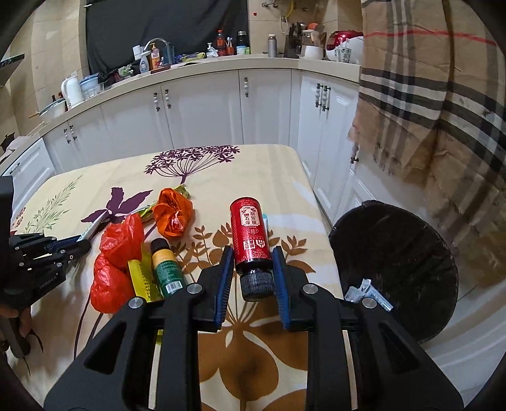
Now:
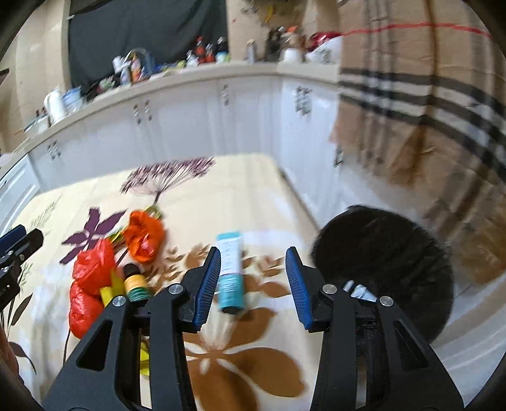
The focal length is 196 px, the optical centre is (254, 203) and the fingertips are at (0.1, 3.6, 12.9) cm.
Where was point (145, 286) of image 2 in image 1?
[174, 260]
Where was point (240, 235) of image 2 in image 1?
[266, 217]
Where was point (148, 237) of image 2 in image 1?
[178, 214]
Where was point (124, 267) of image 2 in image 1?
[151, 242]
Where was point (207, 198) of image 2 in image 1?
[233, 182]
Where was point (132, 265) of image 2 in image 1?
[160, 240]
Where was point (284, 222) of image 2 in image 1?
[308, 208]
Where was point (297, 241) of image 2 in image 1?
[320, 225]
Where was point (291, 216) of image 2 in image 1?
[314, 204]
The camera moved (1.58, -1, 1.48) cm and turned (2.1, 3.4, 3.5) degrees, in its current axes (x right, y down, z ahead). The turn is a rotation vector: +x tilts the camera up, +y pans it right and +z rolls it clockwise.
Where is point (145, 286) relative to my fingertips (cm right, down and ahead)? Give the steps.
Same point in image 1: (174, 260)
Lens distortion: too large to triangulate
Depth by eye ≈ 13.7 cm
Right of the camera ≈ -9.2 cm
Down from the camera ≈ 7.0 cm
From the fingertips = (right, down, depth) - fingertips = (-9.2, 7.0, 13.7) - (0.1, 3.6, 12.9) = (-9.3, 3.4, 0.8) cm
Between the fingers? no
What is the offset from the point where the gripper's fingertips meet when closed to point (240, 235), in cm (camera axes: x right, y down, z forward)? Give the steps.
Same point in image 1: (266, 217)
Lens distortion: small
Corrected for the turn = (266, 217) rotated by (-2.1, -3.4, -3.5) degrees = (255, 224)
Shift in x = 255 - 240 = 15 px
Pixels from centre = 255 - 254 = 1 px
Depth = (focal length × move right - pixels from centre × move ahead) / shift = (196 × 1.58 - 1 × 1.48) / 15 = (309.68 - 1.48) / 15 = 308.2 / 15 = 20.5 cm
Right of the camera = (x - centre x) × depth / focal length = (240 - 254) × 20.5 / 196 = -1.5 cm
Down from the camera = (y - centre y) × depth / focal length = (235 - 203) × 20.5 / 196 = 3.3 cm
From the fingertips = (right, down, depth) - fingertips = (-1.5, 3.3, 20.5) - (0.1, 3.6, 12.9) = (-1.6, -0.3, 7.6) cm
Between the fingers? no
